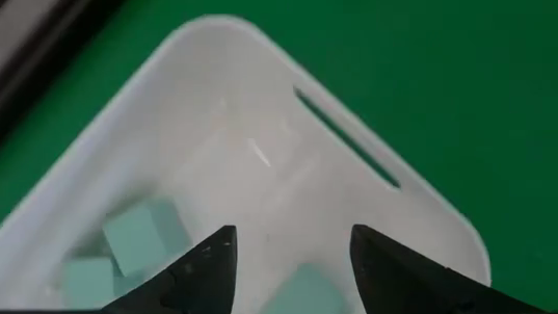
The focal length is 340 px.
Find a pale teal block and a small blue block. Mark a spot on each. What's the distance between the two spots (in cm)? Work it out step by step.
Pale teal block: at (304, 310), depth ≈ 17.9 cm
Small blue block: at (148, 237), depth ≈ 17.9 cm
Offset across the image ≈ 9.2 cm
Depth offset = 17.9 - 17.9 = 0.0 cm
Distance = sqrt(offset across the image^2 + depth offset^2) = sqrt(9.2^2 + 0.0^2) = 9.2 cm
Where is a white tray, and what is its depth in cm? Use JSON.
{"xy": [208, 137], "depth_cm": 20.3}
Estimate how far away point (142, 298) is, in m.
0.06
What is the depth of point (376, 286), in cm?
8.7
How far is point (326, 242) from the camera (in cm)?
18.9
